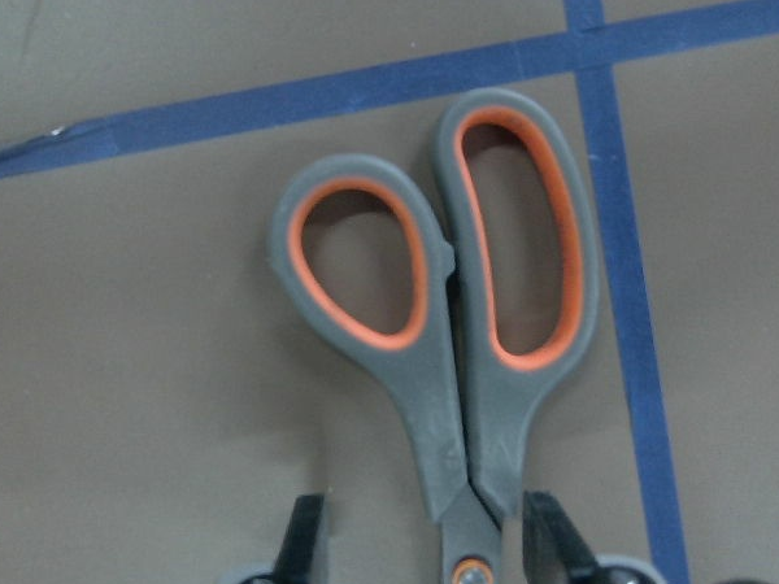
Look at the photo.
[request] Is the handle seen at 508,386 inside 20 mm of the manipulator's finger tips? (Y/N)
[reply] N.
